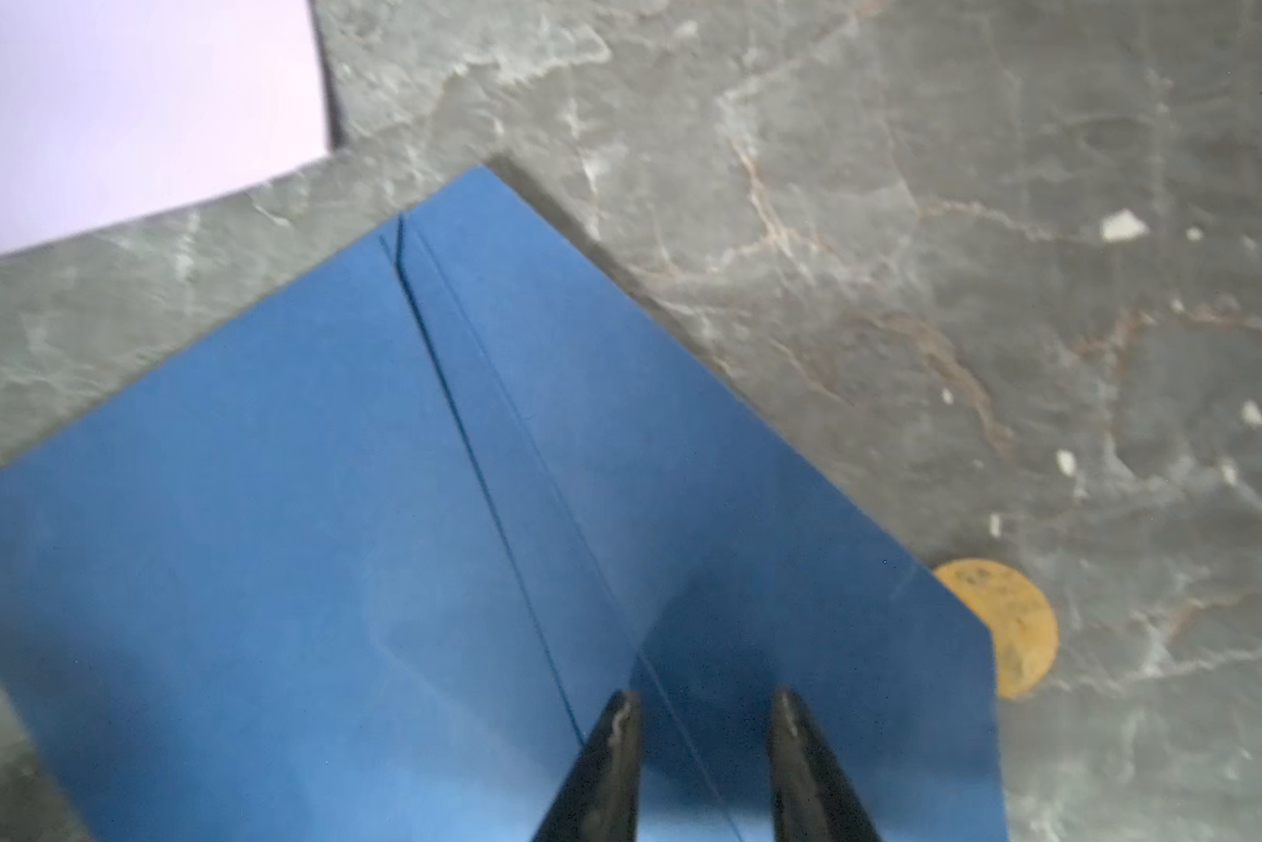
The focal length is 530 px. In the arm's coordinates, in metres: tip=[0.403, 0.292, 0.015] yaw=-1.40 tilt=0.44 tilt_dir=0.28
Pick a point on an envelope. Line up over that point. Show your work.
Envelope: at (432, 509)
Going straight down, the gripper lands at: (713, 715)
Offset right in the picture ≈ -0.051 m
Offset up in the picture ≈ 0.035 m
Picture right, in the arm's axes = (cos(yaw), sin(yaw)) = (cos(-1.40), sin(-1.40)) = (0.170, -0.985)
Picture up, in the arm's axes = (-sin(yaw), cos(yaw)) = (0.985, 0.170)
Move = offset right × picture right + offset up × picture up = -0.051 × (0.170, -0.985) + 0.035 × (0.985, 0.170) = (0.026, 0.056) m
New position = tip + move = (0.403, 0.292) + (0.026, 0.056) = (0.429, 0.348) m
Length of the move = √(0.026² + 0.056²) = 0.062 m
Lined up before moving (within 0.02 m)? 0.062 ≥ 0.02, so no
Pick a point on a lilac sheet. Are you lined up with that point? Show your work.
Lilac sheet: at (155, 85)
Going straight down, the gripper lands at: (713, 715)
Offset right in the picture ≈ -0.101 m
Offset up in the picture ≈ 0.106 m
Picture right, in the arm's axes = (cos(yaw), sin(yaw)) = (cos(-1.40), sin(-1.40)) = (0.170, -0.985)
Picture up, in the arm's axes = (-sin(yaw), cos(yaw)) = (0.985, 0.170)
Move = offset right × picture right + offset up × picture up = -0.101 × (0.170, -0.985) + 0.106 × (0.985, 0.170) = (0.087, 0.118) m
New position = tip + move = (0.403, 0.292) + (0.087, 0.118) = (0.490, 0.410) m
Length of the move = √(0.087² + 0.118²) = 0.147 m
Lined up (within 0.02 m)? 0.147 ≥ 0.02, so no
